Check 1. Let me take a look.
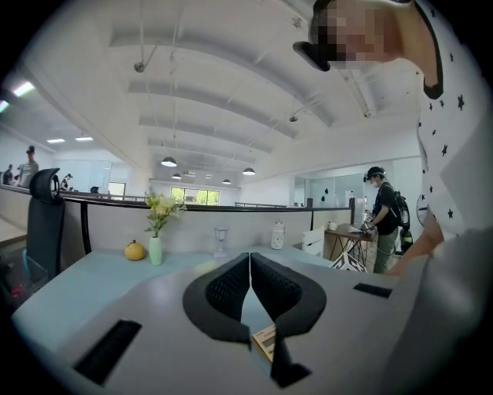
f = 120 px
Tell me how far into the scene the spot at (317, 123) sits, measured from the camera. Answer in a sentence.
From the lens, the spot at (317, 123) is about 3.00 m away.

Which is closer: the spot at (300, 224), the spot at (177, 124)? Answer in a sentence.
Out of the spot at (300, 224) and the spot at (177, 124), closest to the camera is the spot at (300, 224).

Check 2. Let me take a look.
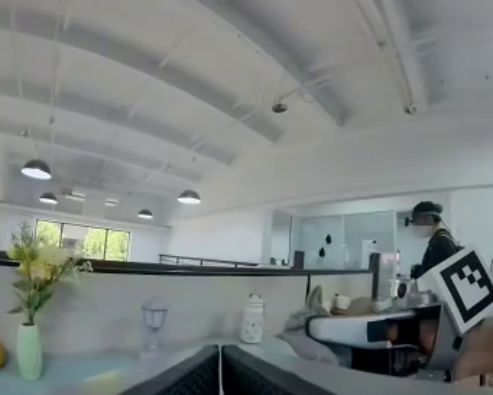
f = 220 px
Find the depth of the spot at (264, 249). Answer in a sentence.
The z-distance from the camera to the spot at (264, 249) is 4.74 m.

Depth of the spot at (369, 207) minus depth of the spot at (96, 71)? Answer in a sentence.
With the spot at (96, 71) set to zero depth, the spot at (369, 207) sits at 1.86 m.

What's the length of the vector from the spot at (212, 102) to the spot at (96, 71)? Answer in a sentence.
The straight-line distance between the spot at (212, 102) and the spot at (96, 71) is 1.93 m.

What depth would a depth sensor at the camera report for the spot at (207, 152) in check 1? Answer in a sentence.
In camera coordinates, the spot at (207, 152) in check 1 has a depth of 5.01 m.

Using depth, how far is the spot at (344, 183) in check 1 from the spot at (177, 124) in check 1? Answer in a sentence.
The distance from the spot at (344, 183) in check 1 to the spot at (177, 124) in check 1 is 6.74 m.

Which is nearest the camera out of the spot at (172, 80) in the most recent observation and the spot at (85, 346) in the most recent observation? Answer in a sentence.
Of the spot at (172, 80) in the most recent observation and the spot at (85, 346) in the most recent observation, the shallower in depth is the spot at (85, 346) in the most recent observation.

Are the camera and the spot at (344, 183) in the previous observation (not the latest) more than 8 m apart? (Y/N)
N

